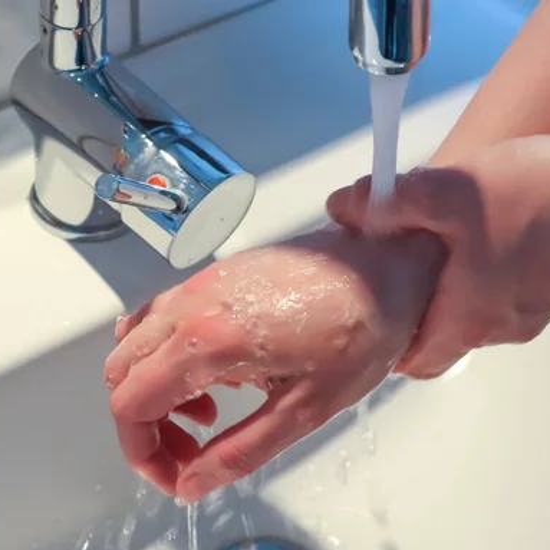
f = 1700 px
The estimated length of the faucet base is 0.046 m.
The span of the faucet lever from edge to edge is 0.010 m.
